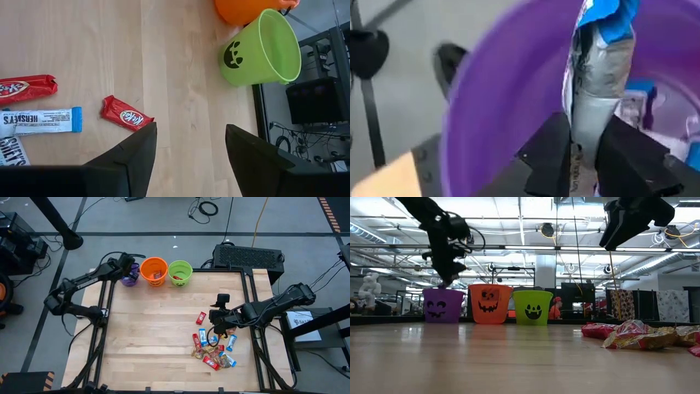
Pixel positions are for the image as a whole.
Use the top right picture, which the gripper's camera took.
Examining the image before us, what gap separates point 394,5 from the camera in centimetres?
175.5

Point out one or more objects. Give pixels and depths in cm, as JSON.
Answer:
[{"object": "blue-and-silver candy bar", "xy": [597, 58], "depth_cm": 8.2}, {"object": "purple bucket", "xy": [512, 79], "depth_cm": 19.0}]

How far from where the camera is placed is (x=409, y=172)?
31.8 cm

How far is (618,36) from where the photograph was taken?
0.079 meters

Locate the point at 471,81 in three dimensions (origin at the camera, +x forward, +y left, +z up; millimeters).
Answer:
(181, 27, 9)

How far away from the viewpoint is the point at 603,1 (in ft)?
0.260

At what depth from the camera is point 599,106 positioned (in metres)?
0.088

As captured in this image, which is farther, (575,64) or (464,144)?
(464,144)

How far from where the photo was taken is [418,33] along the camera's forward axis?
1.627 meters

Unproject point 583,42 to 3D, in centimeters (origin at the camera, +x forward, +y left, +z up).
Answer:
(8.4, -1.5, 1.4)

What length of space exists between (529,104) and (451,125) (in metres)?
0.046

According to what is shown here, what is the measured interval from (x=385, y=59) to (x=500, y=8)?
686 mm

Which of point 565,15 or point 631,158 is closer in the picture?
point 631,158

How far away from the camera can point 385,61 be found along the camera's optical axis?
5.643 feet

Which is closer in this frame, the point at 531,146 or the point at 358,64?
the point at 531,146

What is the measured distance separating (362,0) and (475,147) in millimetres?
1999

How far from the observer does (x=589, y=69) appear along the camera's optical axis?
8.5cm

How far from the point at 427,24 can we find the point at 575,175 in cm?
162.0
